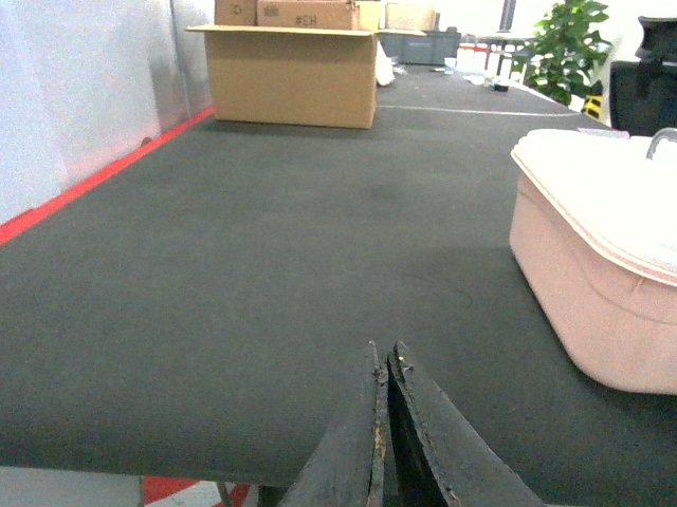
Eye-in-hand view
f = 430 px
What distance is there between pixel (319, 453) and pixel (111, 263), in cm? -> 58 cm
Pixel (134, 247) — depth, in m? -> 0.59 m
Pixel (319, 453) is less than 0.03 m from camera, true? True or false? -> false
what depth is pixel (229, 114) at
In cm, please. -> 121 cm
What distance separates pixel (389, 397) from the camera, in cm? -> 9 cm
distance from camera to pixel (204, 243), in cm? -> 61 cm
